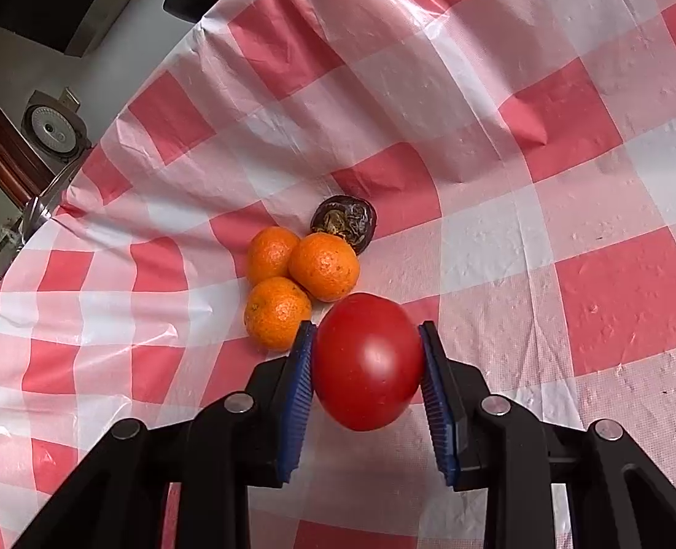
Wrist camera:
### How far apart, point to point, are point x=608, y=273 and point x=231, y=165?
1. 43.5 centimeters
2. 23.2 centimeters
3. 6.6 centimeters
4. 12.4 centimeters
2. 23.2 centimeters

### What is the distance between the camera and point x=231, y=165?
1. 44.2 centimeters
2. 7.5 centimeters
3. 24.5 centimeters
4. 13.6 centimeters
3. 24.5 centimeters

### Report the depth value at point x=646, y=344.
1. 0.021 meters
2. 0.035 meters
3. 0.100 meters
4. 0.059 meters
3. 0.100 meters

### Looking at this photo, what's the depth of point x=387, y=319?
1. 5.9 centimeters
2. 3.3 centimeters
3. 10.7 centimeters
3. 10.7 centimeters

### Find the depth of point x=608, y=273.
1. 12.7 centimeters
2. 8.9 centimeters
1. 12.7 centimeters

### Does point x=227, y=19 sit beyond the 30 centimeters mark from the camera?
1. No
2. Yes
1. No

